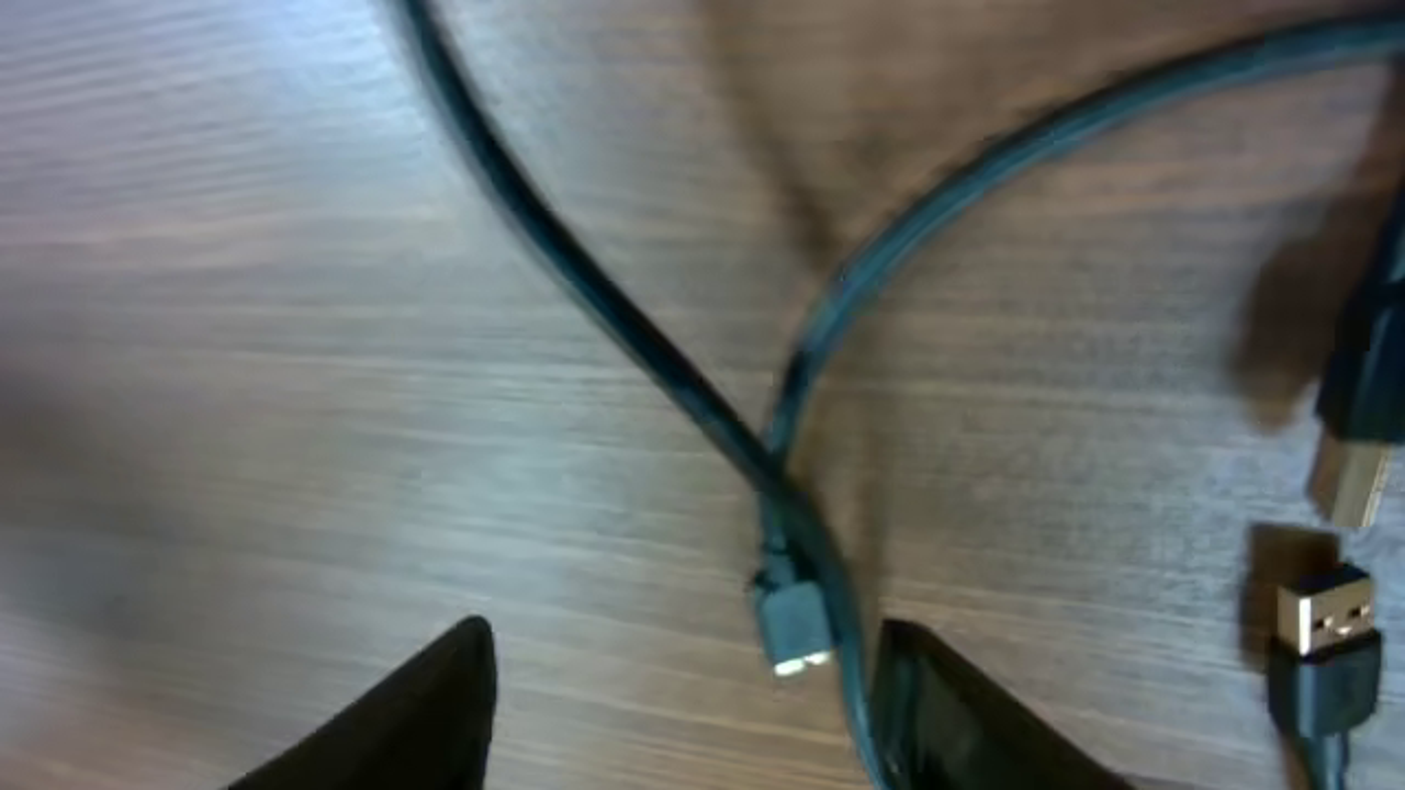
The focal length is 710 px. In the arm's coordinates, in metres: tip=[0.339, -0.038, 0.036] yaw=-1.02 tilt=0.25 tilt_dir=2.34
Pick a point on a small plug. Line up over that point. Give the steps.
Small plug: at (793, 626)
Going straight down, the gripper lands at: (753, 473)
Offset right in the picture ~ 0.010 m
Offset up in the picture ~ -0.033 m
Picture right, in the arm's axes = (cos(yaw), sin(yaw)) = (cos(-1.02), sin(-1.02)) = (0.523, -0.852)
Picture up, in the arm's axes = (-sin(yaw), cos(yaw)) = (0.852, 0.523)
Move = offset right * picture right + offset up * picture up = 0.010 * (0.523, -0.852) + (-0.033) * (0.852, 0.523) = (-0.023, -0.026) m
New position = tip + move = (0.339, -0.038) + (-0.023, -0.026) = (0.316, -0.064) m
Distance to move = sqrt((-0.023)**2 + (-0.026)**2) = 0.035 m
Lined up before moving (within 0.02 m)? 0.035 >= 0.02, so no
